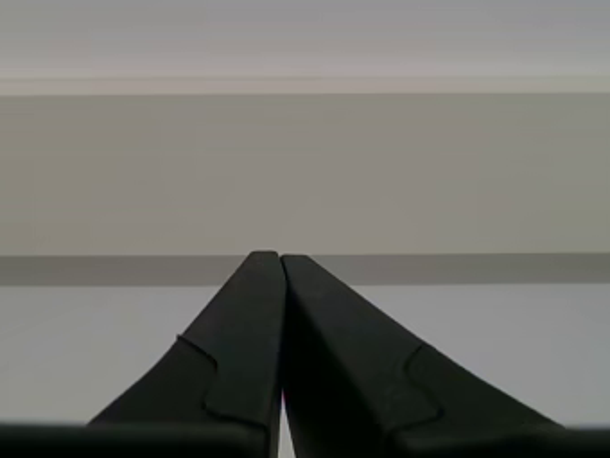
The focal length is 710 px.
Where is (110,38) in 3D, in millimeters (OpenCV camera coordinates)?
(-130, -127, 454)

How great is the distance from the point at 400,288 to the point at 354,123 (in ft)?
0.448

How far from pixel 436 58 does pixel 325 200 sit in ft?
0.409

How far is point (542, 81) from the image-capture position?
50.1cm

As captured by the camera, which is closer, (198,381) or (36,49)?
(198,381)

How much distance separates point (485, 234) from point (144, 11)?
0.962ft

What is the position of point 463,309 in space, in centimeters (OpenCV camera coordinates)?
(11.6, 5.8, 55.3)

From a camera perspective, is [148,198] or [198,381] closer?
[198,381]

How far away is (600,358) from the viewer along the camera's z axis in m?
0.564

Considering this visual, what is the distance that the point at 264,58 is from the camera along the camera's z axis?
47.3 centimetres

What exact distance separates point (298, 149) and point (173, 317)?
0.516ft

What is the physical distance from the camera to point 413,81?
491 mm

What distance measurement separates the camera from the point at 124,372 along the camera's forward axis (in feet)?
1.763

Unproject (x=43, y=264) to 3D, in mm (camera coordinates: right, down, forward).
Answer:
(-193, 28, 510)

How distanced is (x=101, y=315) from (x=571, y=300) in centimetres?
35.0

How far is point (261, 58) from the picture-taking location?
473mm

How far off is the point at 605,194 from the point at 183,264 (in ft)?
1.012

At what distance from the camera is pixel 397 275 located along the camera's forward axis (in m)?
0.552

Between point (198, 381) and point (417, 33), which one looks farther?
point (417, 33)

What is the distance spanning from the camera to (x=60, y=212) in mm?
496

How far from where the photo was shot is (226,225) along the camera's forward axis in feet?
1.692
